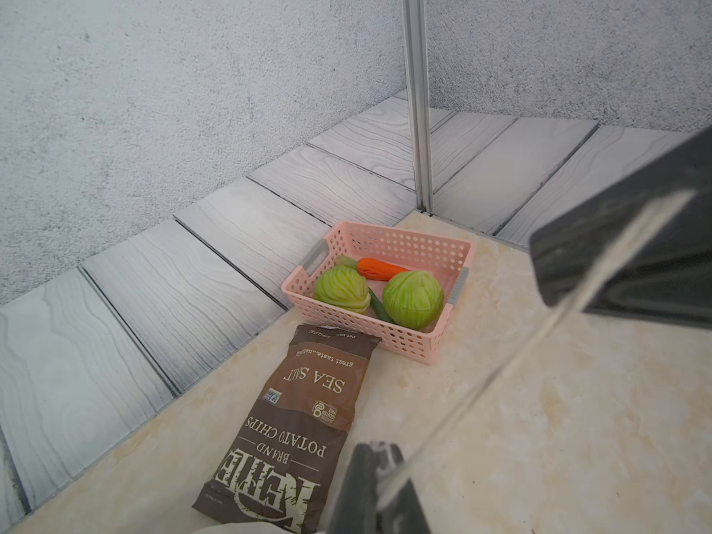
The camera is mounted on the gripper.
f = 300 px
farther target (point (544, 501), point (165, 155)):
Point (165, 155).
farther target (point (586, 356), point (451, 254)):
Point (451, 254).
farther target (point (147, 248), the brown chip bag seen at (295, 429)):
Point (147, 248).
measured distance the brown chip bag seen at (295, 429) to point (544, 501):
29.2 centimeters.
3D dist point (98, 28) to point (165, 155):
21.4 centimeters.
